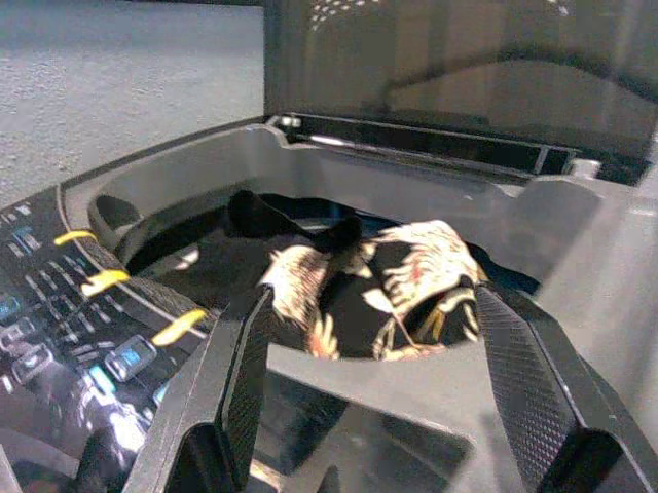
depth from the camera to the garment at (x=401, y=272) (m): 0.345
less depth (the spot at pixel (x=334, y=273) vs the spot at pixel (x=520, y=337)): spot at pixel (x=520, y=337)
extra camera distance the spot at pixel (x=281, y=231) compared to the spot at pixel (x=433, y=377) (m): 0.227
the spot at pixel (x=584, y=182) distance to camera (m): 0.306
